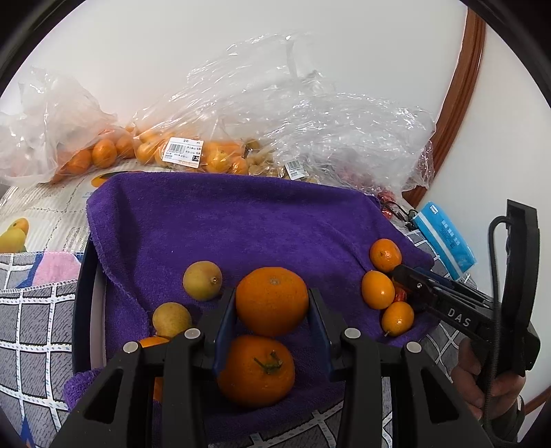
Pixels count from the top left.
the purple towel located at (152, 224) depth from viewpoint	16.7 centimetres
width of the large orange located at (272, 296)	3.7 centimetres
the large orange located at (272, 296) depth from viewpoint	10.0 centimetres
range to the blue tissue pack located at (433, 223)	31.7 centimetres
